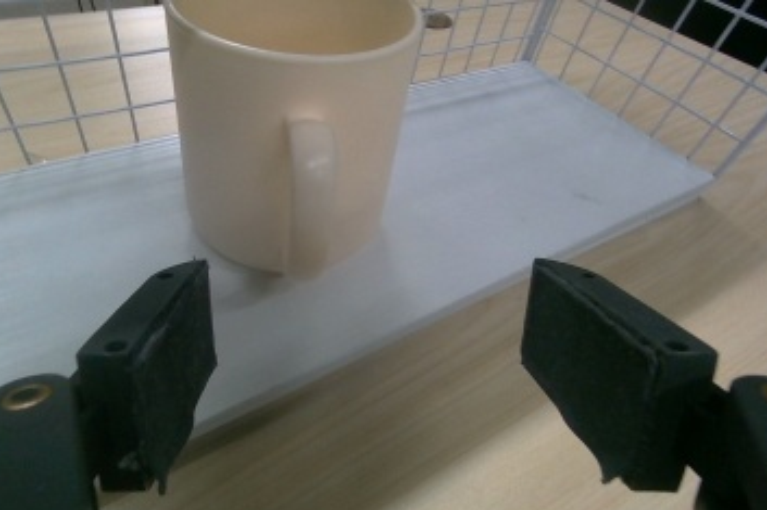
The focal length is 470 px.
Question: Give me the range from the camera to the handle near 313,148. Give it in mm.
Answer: The depth is 123 mm.

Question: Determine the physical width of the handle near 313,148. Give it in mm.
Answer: It's about 11 mm across.

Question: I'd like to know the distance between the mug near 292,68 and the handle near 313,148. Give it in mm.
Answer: That's roughly 23 mm.

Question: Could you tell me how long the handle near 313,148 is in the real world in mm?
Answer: Probably 48 mm.

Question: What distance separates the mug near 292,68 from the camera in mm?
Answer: Maybe 126 mm.

